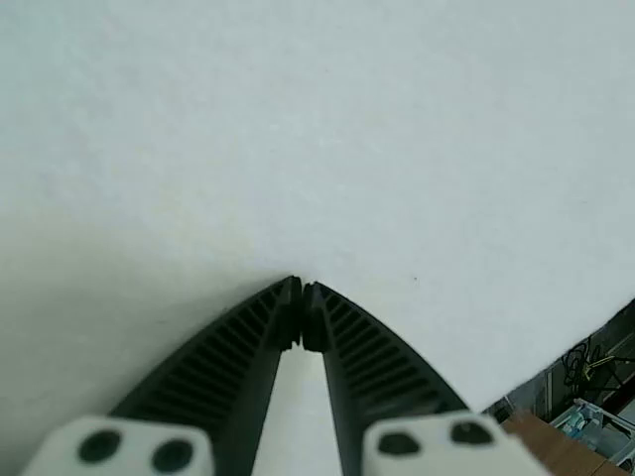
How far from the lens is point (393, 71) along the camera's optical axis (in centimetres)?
13.2

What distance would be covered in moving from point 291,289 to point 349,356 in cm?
3.0

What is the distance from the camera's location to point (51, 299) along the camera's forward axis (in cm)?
10.3

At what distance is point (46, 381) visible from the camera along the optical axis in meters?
0.106

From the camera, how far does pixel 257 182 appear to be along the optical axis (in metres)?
0.121

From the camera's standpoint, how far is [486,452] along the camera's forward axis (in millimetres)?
74

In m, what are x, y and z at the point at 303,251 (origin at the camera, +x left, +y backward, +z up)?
(0.003, -0.134, -0.006)

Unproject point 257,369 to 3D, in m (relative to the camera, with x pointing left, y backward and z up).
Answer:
(0.012, -0.097, -0.030)

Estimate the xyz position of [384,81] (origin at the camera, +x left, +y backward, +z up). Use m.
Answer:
(-0.021, -0.131, 0.043)

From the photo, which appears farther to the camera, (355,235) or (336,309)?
(355,235)

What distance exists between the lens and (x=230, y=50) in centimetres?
10.7

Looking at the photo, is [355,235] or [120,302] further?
[355,235]

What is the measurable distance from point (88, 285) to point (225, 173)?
1.66 inches

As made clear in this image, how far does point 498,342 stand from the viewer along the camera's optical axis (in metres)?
0.193

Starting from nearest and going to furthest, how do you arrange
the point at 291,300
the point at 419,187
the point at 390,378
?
the point at 390,378, the point at 291,300, the point at 419,187

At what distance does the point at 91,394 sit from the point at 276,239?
0.060 metres

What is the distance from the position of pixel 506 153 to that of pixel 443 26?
0.178 feet

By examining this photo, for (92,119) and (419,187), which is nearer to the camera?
(92,119)

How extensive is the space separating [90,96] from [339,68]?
63 mm

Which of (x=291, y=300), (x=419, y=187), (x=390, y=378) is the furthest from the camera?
(x=419, y=187)

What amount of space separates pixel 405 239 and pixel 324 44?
0.068 m

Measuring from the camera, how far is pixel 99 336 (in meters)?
0.110

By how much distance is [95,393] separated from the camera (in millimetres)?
112
